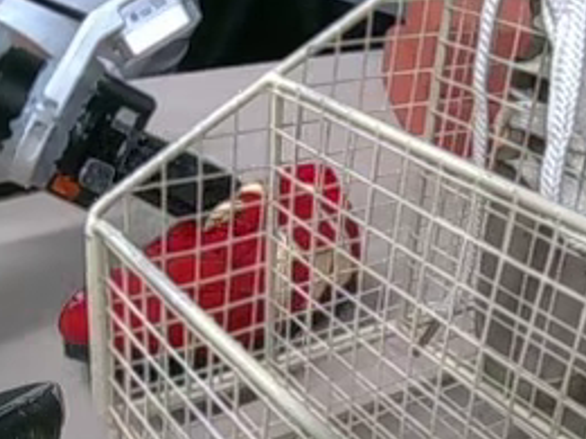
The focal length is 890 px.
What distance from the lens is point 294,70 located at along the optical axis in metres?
0.278

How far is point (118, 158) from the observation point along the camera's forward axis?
402 mm

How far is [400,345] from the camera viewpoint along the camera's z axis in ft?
1.251

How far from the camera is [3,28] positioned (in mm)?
400

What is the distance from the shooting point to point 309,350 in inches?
13.73

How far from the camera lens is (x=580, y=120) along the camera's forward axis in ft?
0.812

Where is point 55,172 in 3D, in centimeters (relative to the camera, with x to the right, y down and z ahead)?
(-10.7, -2.0, 40.0)

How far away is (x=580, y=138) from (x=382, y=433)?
0.144 m

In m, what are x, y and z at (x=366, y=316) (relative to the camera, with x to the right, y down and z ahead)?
(0.033, 0.046, 0.409)

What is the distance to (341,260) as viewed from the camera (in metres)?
0.359

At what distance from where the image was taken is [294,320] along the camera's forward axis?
0.344 metres

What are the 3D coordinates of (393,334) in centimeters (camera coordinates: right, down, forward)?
(4.3, 5.0, 37.9)

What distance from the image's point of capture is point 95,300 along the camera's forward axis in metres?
0.264
